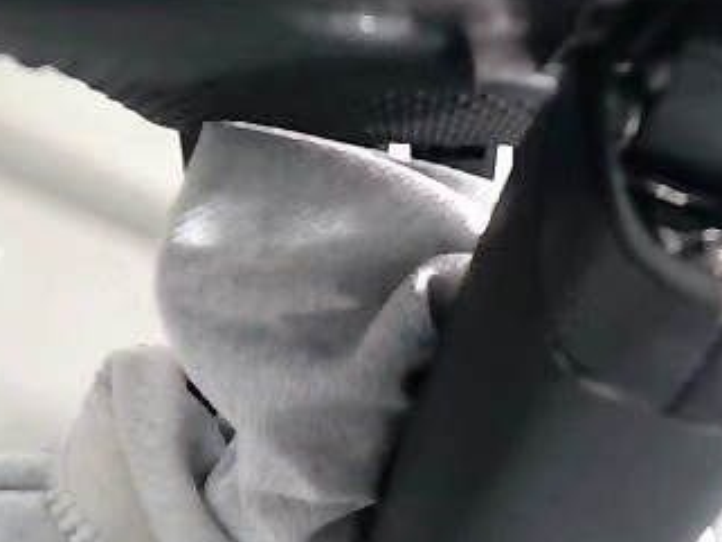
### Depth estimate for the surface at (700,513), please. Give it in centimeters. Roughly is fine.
6 cm

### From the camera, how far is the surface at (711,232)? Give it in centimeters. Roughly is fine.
6 cm

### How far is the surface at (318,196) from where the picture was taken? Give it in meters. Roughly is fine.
0.08 m

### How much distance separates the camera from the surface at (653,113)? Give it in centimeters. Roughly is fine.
6 cm

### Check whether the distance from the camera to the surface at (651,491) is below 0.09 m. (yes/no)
yes

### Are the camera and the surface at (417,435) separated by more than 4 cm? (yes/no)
yes

